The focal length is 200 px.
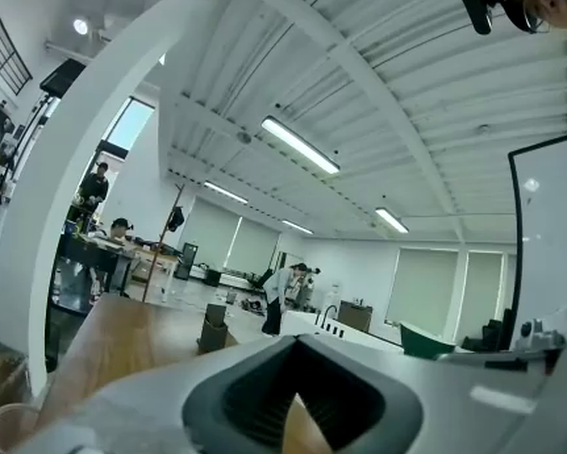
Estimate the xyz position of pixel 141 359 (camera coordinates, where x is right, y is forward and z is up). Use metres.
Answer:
(-0.390, 0.413, -0.359)

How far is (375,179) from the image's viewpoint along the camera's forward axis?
9.604ft

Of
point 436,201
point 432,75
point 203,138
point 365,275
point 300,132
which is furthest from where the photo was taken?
point 365,275

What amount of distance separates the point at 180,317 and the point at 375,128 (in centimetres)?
246.2

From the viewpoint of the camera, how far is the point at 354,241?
5.110 meters

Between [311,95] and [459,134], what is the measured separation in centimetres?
163.4

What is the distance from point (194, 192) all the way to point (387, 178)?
15.672 feet

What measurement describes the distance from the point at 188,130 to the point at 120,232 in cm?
205.2

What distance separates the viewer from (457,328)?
294.4 centimetres

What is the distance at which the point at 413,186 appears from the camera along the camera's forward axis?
2.722 m

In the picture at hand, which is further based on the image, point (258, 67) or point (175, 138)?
point (175, 138)

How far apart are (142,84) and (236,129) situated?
4.952 metres

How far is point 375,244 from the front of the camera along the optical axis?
473.6cm

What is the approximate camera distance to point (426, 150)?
6.309ft

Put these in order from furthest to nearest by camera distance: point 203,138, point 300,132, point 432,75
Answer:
1. point 203,138
2. point 300,132
3. point 432,75

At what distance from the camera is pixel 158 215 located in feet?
16.301

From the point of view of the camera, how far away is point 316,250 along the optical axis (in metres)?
5.495

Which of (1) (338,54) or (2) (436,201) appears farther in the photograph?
(2) (436,201)

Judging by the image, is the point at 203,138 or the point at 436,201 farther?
the point at 203,138

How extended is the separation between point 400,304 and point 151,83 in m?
8.929

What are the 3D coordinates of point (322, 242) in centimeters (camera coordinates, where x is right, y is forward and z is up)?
(112.3, 556.6, -45.0)

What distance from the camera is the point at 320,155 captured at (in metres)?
2.309

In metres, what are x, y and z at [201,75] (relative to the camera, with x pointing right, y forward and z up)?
(-0.957, 1.932, 1.779)
